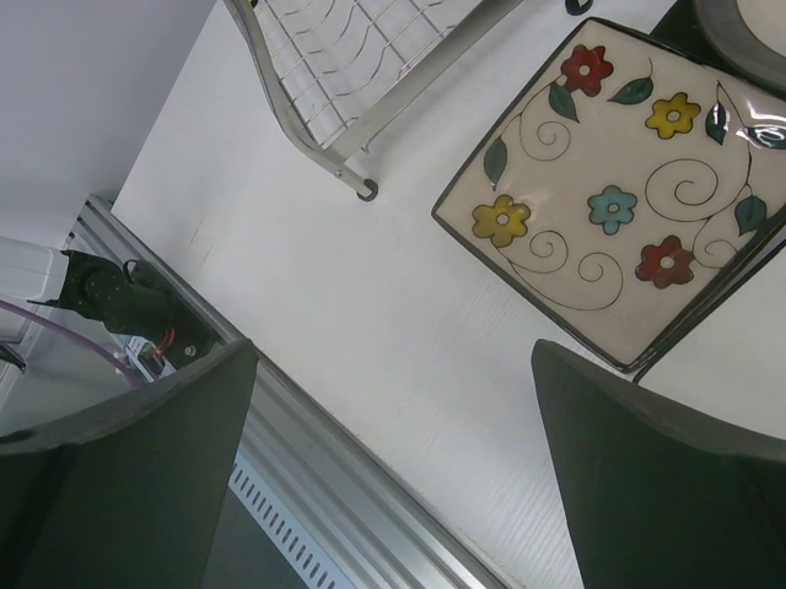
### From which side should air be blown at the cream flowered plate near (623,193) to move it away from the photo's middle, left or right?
left

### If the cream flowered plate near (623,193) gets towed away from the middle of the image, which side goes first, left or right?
right

